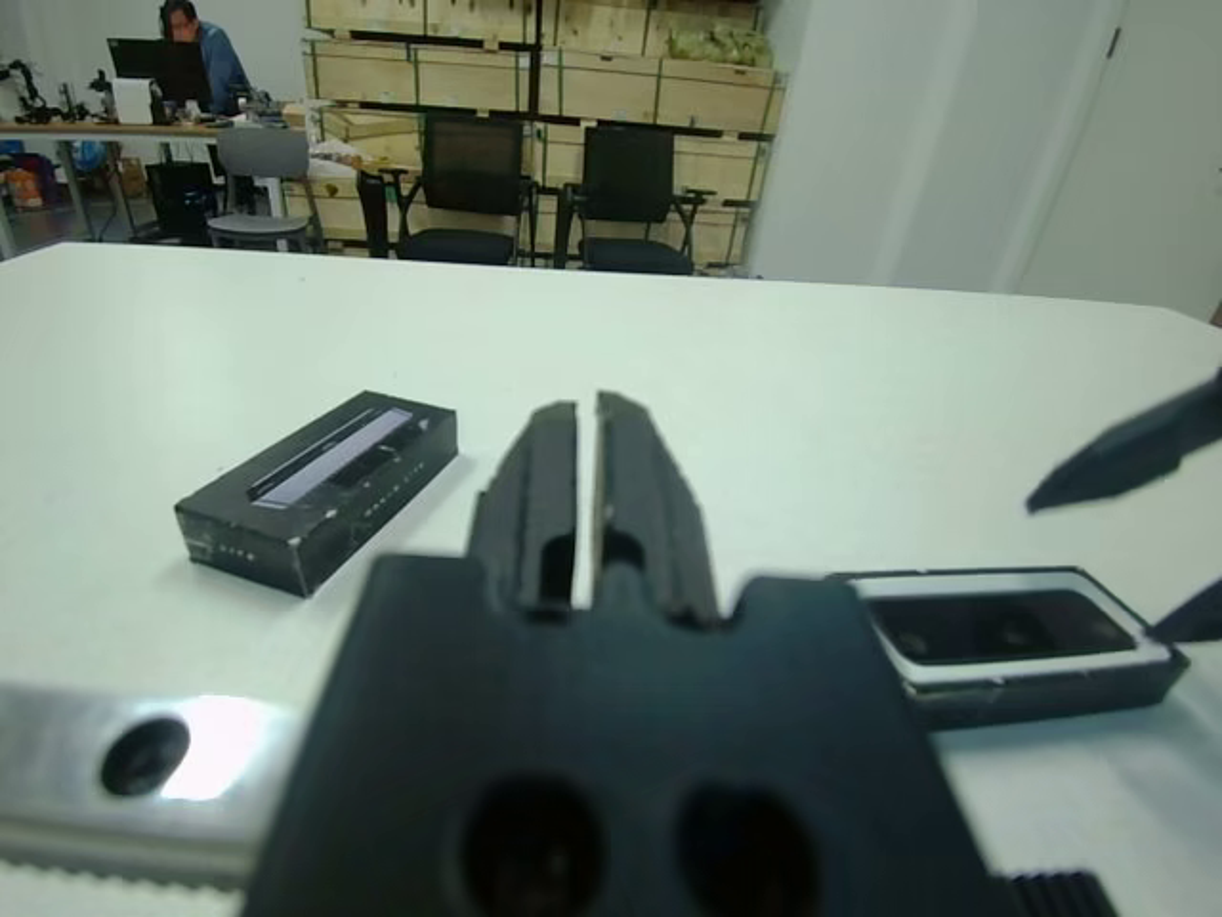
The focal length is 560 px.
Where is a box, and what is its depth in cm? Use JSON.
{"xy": [281, 520], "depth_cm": 19.7}
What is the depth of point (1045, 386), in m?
0.430
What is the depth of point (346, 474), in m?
0.224
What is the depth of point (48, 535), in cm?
21.5
